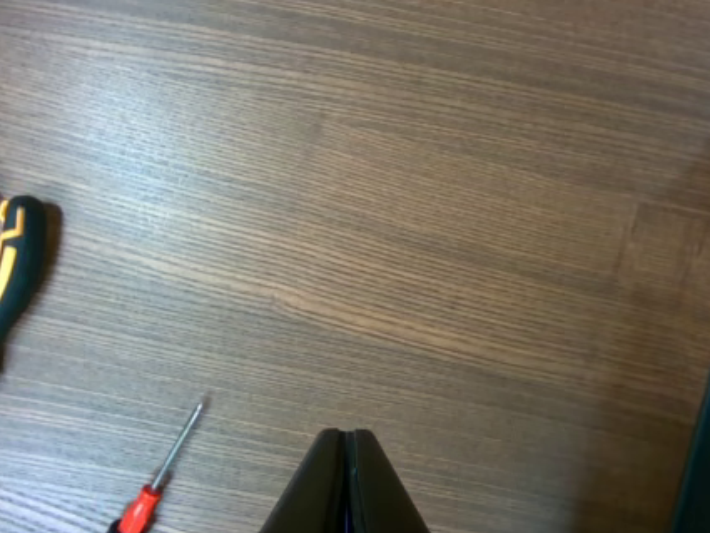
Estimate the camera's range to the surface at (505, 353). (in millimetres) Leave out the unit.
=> 274
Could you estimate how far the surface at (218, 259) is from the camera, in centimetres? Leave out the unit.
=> 27.0
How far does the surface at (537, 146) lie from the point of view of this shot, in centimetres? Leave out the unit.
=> 27.1
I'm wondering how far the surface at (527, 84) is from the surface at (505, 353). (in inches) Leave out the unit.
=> 5.3
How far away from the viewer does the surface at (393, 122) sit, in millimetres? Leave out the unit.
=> 269
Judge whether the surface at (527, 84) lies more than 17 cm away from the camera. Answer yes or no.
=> yes
